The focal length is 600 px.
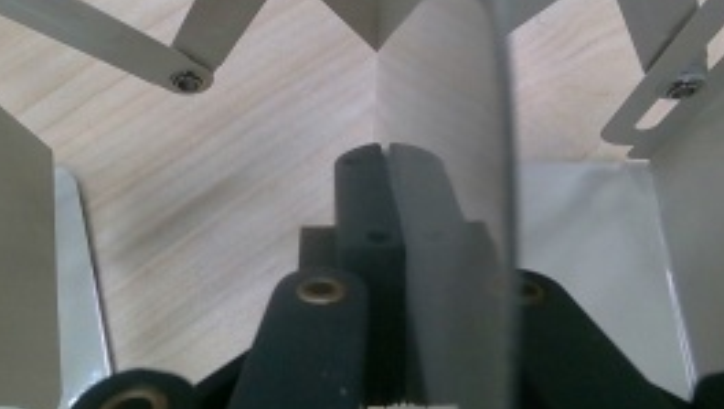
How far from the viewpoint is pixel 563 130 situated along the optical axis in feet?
0.69

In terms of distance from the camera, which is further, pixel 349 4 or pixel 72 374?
pixel 72 374

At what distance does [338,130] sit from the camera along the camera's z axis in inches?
8.20

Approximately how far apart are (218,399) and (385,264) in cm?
2.8

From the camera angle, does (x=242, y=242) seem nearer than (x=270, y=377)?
No

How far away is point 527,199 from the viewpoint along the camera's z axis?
0.664 ft

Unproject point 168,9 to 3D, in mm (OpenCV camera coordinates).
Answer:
(-75, -76, 223)

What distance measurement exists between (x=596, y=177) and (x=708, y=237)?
0.130 feet

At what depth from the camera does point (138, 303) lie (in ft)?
0.61

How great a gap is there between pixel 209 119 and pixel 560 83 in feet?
0.42

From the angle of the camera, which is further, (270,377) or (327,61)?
(327,61)

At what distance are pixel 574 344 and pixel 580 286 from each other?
13.9 cm

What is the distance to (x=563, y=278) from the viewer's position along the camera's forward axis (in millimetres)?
195

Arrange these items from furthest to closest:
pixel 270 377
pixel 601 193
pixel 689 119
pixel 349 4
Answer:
pixel 601 193, pixel 689 119, pixel 349 4, pixel 270 377

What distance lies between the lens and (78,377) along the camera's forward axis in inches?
7.09

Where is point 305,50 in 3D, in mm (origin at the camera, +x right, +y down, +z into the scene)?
(-21, -57, 218)

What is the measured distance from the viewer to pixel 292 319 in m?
0.07

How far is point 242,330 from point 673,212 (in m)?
0.14

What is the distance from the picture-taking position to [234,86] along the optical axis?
0.696 feet

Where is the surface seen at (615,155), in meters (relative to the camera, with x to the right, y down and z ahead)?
(0.087, -0.017, 0.209)

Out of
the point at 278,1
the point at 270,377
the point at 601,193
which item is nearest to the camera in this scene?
the point at 270,377

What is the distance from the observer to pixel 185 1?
0.735 ft

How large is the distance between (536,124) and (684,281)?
6.7 cm
